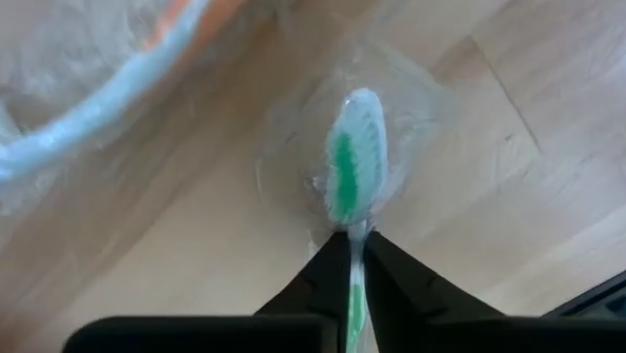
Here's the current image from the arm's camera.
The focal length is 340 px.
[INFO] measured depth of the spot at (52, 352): 4.6 in
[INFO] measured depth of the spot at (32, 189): 3.3 in
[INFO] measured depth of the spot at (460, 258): 4.2 in
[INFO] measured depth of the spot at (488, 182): 3.6 in
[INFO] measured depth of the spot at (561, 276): 4.5 in
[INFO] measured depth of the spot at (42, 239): 3.5 in
